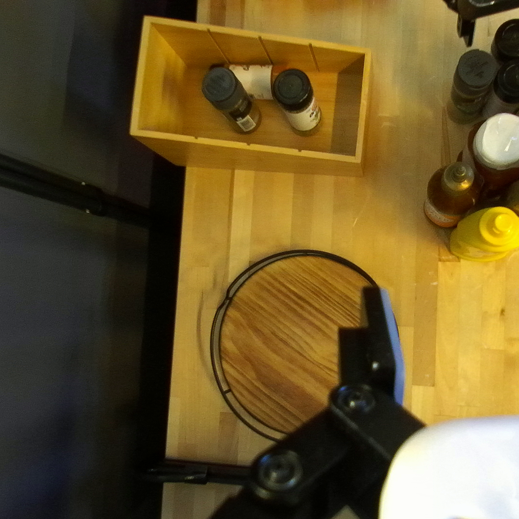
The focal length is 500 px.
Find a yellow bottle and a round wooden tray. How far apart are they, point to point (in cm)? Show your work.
Yellow bottle: pixel (488, 233), depth: about 51.7 cm
Round wooden tray: pixel (292, 300), depth: about 65.4 cm
Offset in the image plane: about 22.2 cm
Depth offset = 65.4 - 51.7 = 13.7 cm
Distance = sqrt(offset in the image plane^2 + depth offset^2) = sqrt(22.2^2 + 13.7^2) = 26.1 cm
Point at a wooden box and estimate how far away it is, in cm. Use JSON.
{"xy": [167, 100], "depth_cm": 66.1}
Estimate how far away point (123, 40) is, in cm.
82.7
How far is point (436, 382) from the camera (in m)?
0.644
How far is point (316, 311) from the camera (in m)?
0.649
